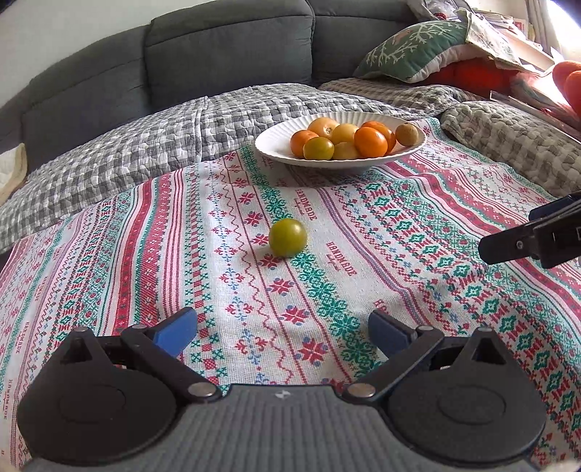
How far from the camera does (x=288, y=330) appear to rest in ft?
0.491

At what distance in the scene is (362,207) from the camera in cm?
23.5

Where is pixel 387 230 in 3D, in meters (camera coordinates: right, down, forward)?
(0.087, -0.015, 0.212)

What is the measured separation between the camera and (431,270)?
0.553 feet

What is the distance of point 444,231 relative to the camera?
199mm

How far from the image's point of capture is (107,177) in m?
0.341

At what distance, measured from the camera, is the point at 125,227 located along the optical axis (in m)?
0.267

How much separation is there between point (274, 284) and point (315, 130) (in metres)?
0.222

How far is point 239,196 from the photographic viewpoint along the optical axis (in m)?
0.265

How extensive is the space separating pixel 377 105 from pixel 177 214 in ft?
1.204

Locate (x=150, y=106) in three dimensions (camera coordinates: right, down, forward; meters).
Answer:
(-0.451, -0.483, 0.752)

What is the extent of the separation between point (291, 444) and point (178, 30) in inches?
41.57

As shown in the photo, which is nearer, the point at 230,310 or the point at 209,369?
the point at 209,369

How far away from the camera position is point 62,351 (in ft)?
0.217

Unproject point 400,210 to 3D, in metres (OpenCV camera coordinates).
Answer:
(0.106, -0.034, 0.225)

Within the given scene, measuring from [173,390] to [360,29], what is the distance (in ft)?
3.588

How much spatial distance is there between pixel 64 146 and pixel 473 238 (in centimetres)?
110.5

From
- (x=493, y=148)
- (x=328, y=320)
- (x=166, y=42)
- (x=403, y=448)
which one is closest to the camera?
(x=403, y=448)

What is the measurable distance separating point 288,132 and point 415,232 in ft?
0.793

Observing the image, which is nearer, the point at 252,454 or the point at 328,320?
the point at 252,454

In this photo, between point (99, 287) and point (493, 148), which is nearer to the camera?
point (99, 287)

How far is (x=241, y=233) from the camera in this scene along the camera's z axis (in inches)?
9.20

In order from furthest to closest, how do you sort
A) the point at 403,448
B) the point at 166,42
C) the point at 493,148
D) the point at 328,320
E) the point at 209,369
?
the point at 166,42 → the point at 493,148 → the point at 328,320 → the point at 209,369 → the point at 403,448
